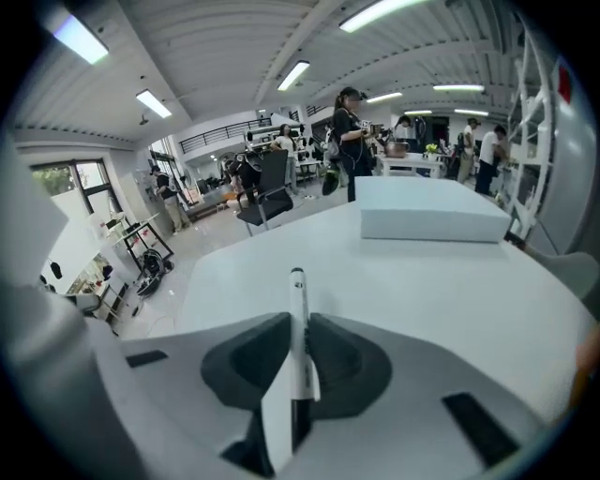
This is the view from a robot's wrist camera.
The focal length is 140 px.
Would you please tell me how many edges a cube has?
Twelve edges.
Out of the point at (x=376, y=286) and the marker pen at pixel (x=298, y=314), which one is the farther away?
The point at (x=376, y=286).
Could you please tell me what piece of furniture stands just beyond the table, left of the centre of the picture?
A dark office chair.
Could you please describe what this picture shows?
A fisheye view from a gripper shows its jaws holding a slim white pen-like object over a white table, with several people, chairs and shelves in a large bright room behind.
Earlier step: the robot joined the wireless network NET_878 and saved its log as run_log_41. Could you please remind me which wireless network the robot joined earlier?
The robot joined the wireless network NET_878.
